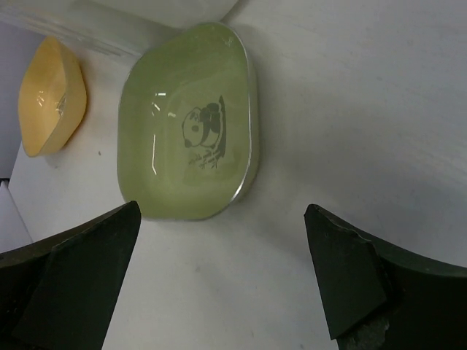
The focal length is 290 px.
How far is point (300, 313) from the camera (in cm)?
18.5
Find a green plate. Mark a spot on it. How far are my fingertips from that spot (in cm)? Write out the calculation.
Where the fingertips would meet: at (221, 211), depth ≈ 14.9 cm
Green plate: at (188, 145), depth ≈ 25.3 cm
Ahead = object depth - fingertip depth = 25.3 - 14.9 = 10.4 cm
Right of the fingertips ≈ -3.3 cm
Down from the fingertips ≈ -4.7 cm
Straight-line distance = √(ahead² + right² + down²) = √(10.4² + (-3.3)² + (-4.7)²) = 11.9 cm
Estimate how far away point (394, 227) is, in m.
0.16
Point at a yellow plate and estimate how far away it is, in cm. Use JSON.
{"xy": [52, 92], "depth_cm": 41.8}
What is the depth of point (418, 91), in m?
0.15
